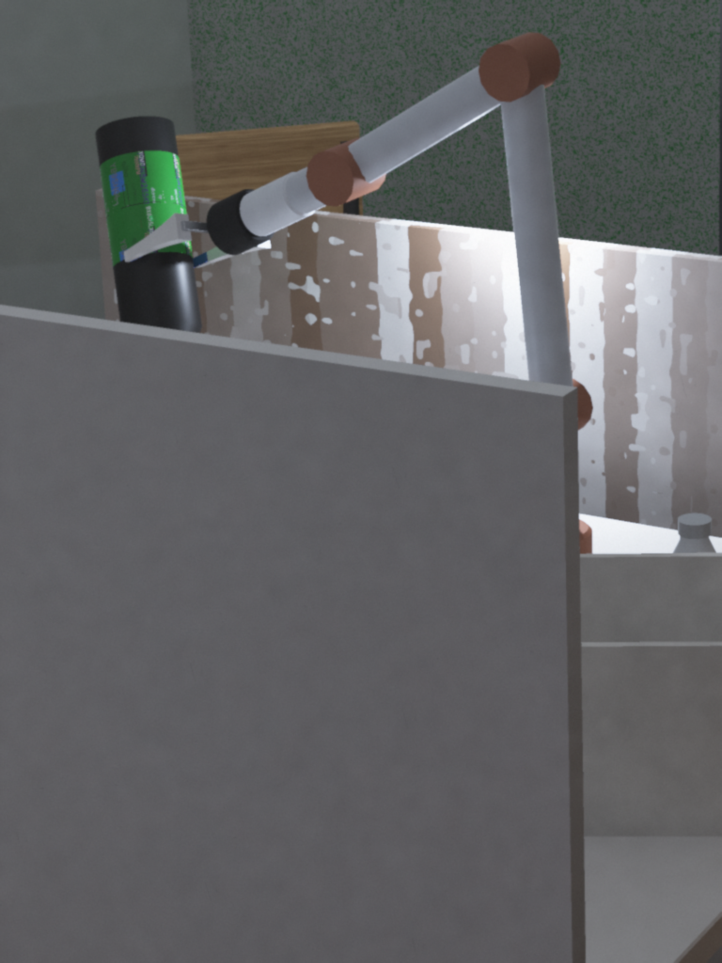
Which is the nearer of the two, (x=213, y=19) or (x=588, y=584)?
(x=588, y=584)

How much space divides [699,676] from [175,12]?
4.41 m

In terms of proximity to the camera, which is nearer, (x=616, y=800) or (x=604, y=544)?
(x=616, y=800)

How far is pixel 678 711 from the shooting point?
2.17 m

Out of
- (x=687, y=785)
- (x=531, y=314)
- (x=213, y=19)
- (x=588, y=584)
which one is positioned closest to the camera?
(x=687, y=785)

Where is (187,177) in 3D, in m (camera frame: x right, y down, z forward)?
(-0.290, -0.509, 4.526)

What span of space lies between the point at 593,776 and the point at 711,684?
125 mm

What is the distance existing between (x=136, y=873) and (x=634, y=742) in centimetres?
42.8

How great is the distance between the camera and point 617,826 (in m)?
2.21

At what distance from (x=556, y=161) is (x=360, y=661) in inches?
164.36

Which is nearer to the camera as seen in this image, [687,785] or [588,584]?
[687,785]

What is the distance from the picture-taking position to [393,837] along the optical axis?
6.183ft

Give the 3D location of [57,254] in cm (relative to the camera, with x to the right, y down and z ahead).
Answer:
(-68.6, -51.4, 611.8)

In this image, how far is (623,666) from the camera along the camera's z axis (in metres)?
2.16

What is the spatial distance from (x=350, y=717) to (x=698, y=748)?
423 millimetres

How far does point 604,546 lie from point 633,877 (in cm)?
71.5

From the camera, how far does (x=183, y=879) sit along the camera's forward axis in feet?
6.57

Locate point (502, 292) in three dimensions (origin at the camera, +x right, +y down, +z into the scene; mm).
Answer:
(157, -209, 2996)

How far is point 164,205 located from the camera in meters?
2.94

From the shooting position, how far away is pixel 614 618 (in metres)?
2.36

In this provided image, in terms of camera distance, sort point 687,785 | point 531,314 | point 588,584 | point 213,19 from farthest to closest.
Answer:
point 213,19
point 531,314
point 588,584
point 687,785

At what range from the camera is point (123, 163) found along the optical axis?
2.94 meters

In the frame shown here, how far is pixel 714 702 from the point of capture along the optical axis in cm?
216.8
